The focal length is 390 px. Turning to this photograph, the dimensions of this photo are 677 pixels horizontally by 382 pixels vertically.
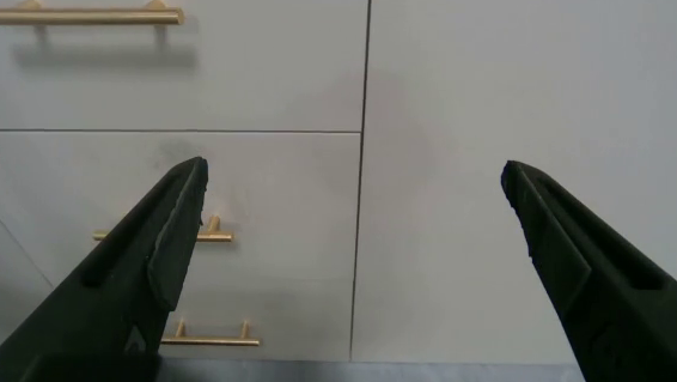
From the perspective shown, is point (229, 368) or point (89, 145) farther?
point (229, 368)

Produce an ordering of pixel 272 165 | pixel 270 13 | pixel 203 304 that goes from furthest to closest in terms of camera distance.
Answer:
1. pixel 203 304
2. pixel 272 165
3. pixel 270 13

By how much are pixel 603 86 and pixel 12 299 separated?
2.664 feet

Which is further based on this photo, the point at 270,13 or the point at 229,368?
the point at 229,368

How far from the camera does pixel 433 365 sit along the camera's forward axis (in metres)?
0.747

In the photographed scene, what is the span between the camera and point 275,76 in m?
0.334

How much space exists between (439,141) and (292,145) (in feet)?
0.487

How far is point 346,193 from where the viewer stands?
0.441m

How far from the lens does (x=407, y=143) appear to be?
39.6 cm

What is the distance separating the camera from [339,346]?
2.388 ft

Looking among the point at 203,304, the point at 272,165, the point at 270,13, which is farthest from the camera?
the point at 203,304

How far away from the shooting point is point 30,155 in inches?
14.92

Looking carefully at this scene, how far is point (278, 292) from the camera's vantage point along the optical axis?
0.582m

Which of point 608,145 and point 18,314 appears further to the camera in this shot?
point 18,314

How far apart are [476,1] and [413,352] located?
64.3cm

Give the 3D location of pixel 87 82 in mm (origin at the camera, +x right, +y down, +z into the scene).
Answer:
(-216, -94, 326)

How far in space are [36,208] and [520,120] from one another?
20.88 inches

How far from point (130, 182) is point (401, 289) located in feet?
1.306

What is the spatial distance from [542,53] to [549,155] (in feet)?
0.408

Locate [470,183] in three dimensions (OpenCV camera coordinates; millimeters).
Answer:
(147, -8, 441)

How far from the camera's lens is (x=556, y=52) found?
0.332 meters

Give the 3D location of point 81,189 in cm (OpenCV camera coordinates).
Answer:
(-27.9, -0.1, 41.5)

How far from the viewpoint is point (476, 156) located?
1.351 feet
